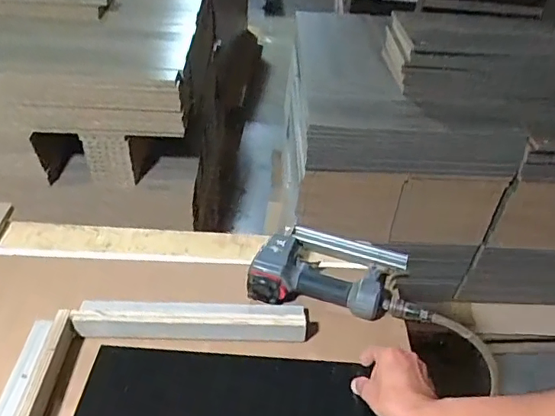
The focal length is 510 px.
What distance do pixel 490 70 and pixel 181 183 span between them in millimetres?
836

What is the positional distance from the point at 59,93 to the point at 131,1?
566 mm

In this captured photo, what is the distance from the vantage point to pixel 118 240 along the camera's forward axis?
34.86 inches

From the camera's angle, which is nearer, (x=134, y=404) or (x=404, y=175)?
(x=134, y=404)

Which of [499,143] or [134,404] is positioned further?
[499,143]

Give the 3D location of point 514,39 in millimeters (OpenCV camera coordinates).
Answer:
(570, -405, 1215)

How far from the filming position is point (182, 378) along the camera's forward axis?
686 millimetres

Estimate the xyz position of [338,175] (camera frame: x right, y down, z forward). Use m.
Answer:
(0.154, -0.081, 1.289)

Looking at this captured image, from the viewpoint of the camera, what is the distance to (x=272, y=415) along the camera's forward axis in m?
0.65

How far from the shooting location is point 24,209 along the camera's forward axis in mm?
1406

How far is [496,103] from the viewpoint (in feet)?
4.14

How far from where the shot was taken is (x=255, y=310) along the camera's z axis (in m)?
0.74

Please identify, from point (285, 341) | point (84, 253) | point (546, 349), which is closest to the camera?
point (285, 341)

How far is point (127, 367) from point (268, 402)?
0.19 metres

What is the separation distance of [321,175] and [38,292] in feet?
2.33

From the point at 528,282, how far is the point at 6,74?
1.50 m

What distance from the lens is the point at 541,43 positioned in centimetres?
125.5

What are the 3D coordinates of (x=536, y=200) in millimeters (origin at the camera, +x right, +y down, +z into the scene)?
(649, -19, 1277)

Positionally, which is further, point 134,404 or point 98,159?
point 98,159

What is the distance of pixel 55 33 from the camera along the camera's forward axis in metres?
1.40

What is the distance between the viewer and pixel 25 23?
1380mm

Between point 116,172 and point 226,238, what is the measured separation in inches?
22.43

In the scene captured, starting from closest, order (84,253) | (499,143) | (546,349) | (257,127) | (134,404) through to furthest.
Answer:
(134,404) → (84,253) → (499,143) → (546,349) → (257,127)
